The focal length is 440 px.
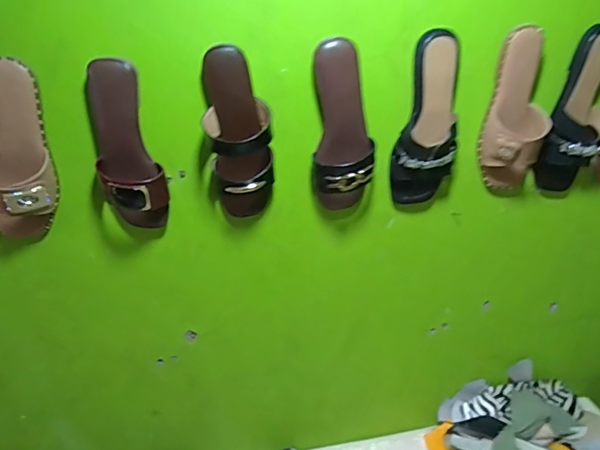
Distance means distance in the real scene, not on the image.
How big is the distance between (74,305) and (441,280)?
64.3cm

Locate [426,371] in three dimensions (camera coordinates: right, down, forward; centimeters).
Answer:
(26.0, 30.0, 89.5)

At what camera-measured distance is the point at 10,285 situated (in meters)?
0.691

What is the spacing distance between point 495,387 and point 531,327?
0.502ft

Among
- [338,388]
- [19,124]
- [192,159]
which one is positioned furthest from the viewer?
[338,388]

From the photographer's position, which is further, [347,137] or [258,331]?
[258,331]

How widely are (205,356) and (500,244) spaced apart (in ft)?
1.879

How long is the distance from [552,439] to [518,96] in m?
0.638

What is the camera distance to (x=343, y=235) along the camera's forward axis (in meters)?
0.737

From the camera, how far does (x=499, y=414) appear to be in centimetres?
89.8

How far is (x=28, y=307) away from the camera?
2.375ft

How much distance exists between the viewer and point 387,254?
767 mm

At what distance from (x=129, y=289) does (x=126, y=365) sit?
0.157m

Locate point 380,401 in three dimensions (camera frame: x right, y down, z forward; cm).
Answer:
(16.6, 36.4, 89.8)

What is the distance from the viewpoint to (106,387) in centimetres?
79.4

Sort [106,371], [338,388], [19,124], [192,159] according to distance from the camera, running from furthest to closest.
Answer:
[338,388] → [106,371] → [192,159] → [19,124]

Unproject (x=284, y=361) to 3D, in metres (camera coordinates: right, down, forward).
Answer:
(-0.029, 0.261, 0.835)

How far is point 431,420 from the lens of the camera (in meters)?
0.948

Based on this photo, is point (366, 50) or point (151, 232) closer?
point (366, 50)

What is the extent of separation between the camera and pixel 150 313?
74.3 centimetres

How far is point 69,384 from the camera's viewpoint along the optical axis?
0.797 meters

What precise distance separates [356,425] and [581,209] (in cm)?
60.9

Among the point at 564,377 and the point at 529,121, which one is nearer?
the point at 529,121
